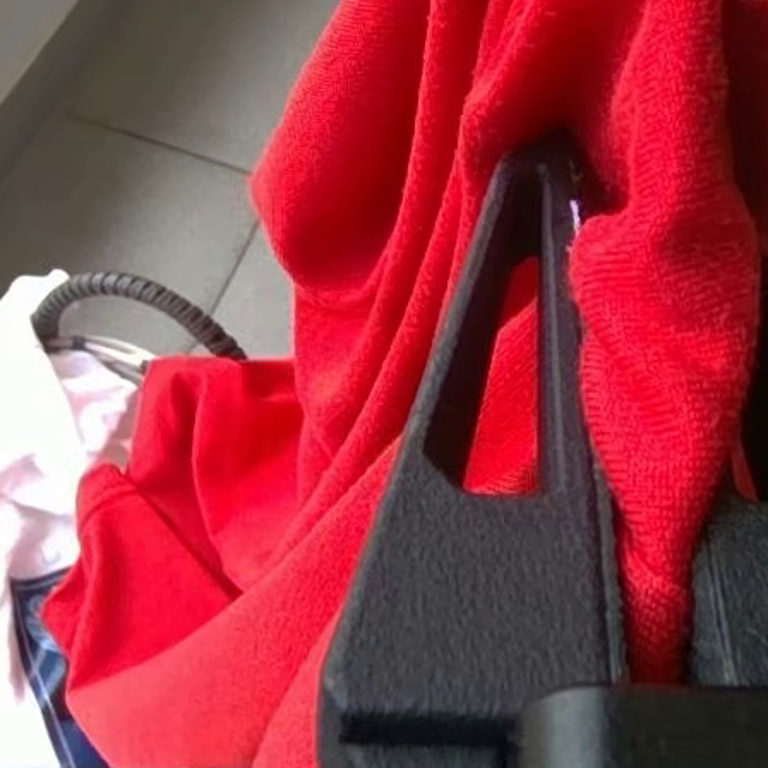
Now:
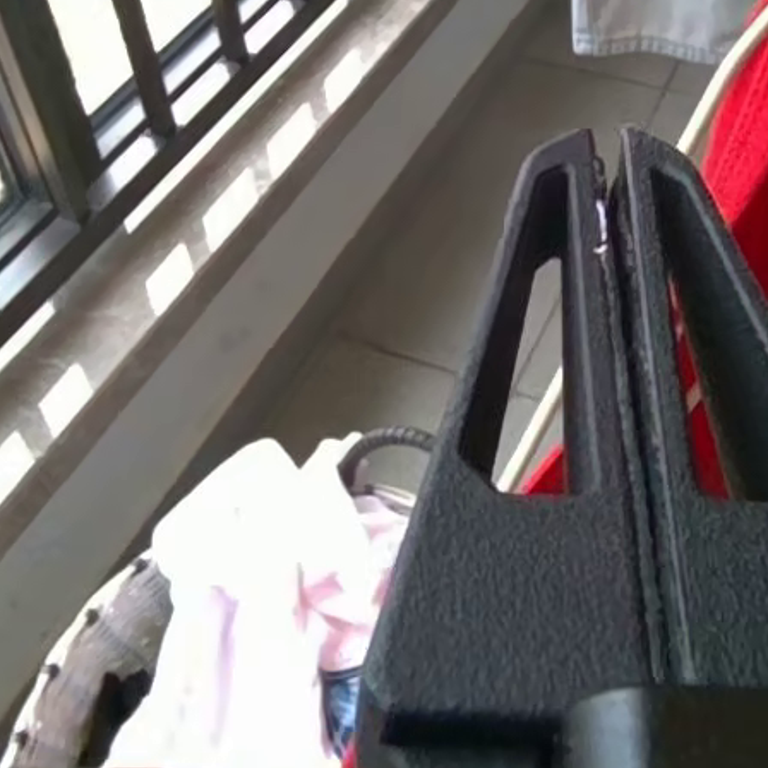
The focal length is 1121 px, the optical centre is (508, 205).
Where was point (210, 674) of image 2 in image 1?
out of view
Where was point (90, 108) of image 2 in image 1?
out of view
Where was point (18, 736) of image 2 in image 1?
out of view
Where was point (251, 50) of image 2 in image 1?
out of view
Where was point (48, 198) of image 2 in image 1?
out of view
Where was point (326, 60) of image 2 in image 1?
out of view
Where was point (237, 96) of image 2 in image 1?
out of view
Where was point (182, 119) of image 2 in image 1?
out of view
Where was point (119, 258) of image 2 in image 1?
out of view
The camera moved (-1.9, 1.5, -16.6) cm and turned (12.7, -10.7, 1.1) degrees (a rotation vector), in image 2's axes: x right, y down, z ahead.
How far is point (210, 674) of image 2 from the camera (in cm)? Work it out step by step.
Match in image 1: out of view, so can't triangulate
Depth by eye ≈ 67.8 cm
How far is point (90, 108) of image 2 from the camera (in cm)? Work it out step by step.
Match in image 1: out of view, so can't triangulate
Depth by eye ≈ 106.2 cm
